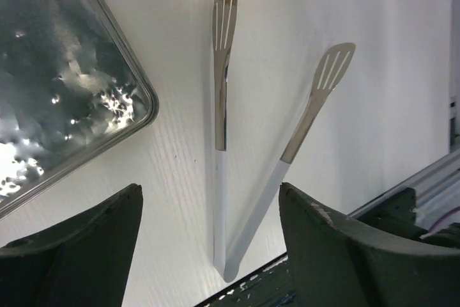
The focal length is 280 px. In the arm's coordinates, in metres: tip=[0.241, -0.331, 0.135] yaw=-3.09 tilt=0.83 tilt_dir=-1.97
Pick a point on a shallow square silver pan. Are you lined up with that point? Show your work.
Shallow square silver pan: at (46, 93)
Spot straight below the gripper: (154, 156)
Gap right in the picture ≈ -0.083 m
Gap up in the picture ≈ 0.056 m
Picture right, in the arm's axes = (cos(yaw), sin(yaw)) = (cos(-3.09), sin(-3.09)) = (-0.999, -0.052)
Picture up, in the arm's axes = (-sin(yaw), cos(yaw)) = (0.052, -0.999)
Move = gap right * picture right + gap up * picture up = -0.083 * (-0.999, -0.052) + 0.056 * (0.052, -0.999) = (0.086, -0.052) m
Target = tip + move = (0.241, -0.331) + (0.086, -0.052) = (0.327, -0.383) m
Distance to move = sqrt(0.086^2 + (-0.052)^2) = 0.100 m
Lined up (within 0.02 m)? 0.100 >= 0.02, so no
